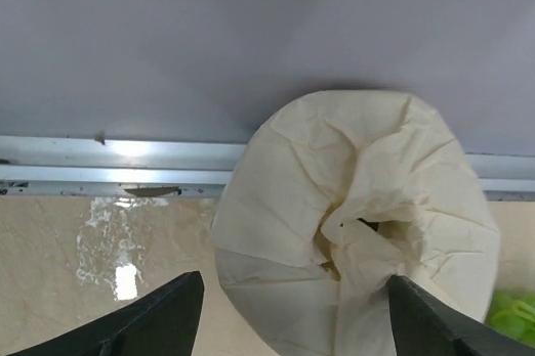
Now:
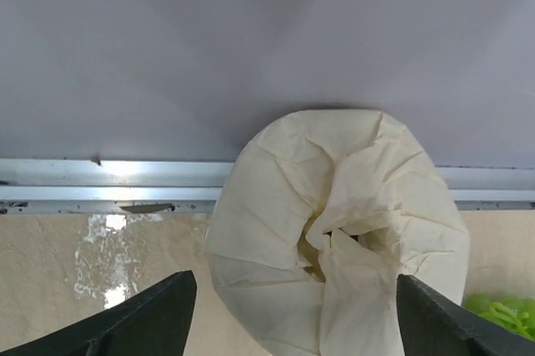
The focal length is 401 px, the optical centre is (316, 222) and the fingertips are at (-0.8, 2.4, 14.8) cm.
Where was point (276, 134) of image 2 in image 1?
[292, 117]
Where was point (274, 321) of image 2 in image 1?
[286, 322]
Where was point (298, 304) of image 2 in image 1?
[313, 304]
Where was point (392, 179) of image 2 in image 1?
[419, 170]
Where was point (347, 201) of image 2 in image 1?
[370, 192]
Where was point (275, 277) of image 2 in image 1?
[287, 275]
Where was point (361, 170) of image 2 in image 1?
[386, 159]
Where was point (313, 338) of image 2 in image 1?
[327, 340]
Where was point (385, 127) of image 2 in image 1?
[414, 111]
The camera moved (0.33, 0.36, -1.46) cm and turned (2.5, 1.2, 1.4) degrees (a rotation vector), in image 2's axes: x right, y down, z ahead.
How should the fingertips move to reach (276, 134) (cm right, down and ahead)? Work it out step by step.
Match in image 1: (292, 117)
Lens distortion: small
With the camera's turn undone = (292, 117) rotated by (-2.5, -1.2, -1.4) degrees = (282, 136)
Parallax in x = 282 - 276 = 6 px, too small to triangulate
Depth by eye ≈ 16.6 cm
Right of the camera = (x - centre x) × depth / focal length = (276 - 316) × 16.6 / 401 = -1.7 cm
Down from the camera = (y - centre y) × depth / focal length = (134 - 222) × 16.6 / 401 = -3.6 cm
From the fingertips = (right, down, depth) - fingertips = (-1.7, -3.6, 16.6) - (-0.8, 2.4, 14.8) = (-0.9, -6.0, 1.8) cm
Is that point where the fingertips would close? no
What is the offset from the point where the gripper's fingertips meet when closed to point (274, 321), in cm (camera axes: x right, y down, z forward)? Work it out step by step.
Match in image 1: (286, 322)
Lens distortion: small
With the camera's turn undone = (286, 322) rotated by (-2.5, -1.2, -1.4) degrees = (280, 342)
Parallax in y = 342 - 321 = 21 px
Pixels from centre = 342 - 222 = 120 px
Depth = (focal length × move down - pixels from centre × move ahead) / parallax = (401 × 0.36 - 120 × (-1.46)) / 21 = (144.36 - (-175.2)) / 21 = 319.56 / 21 = 15.2 cm
Right of the camera = (x - centre x) × depth / focal length = (274 - 316) × 15.2 / 401 = -1.6 cm
Down from the camera = (y - centre y) × depth / focal length = (321 - 222) × 15.2 / 401 = 3.8 cm
From the fingertips = (right, down, depth) - fingertips = (-1.6, 3.8, 15.2) - (-0.8, 2.4, 14.8) = (-0.8, 1.4, 0.4) cm
Is that point where the fingertips would close? maybe
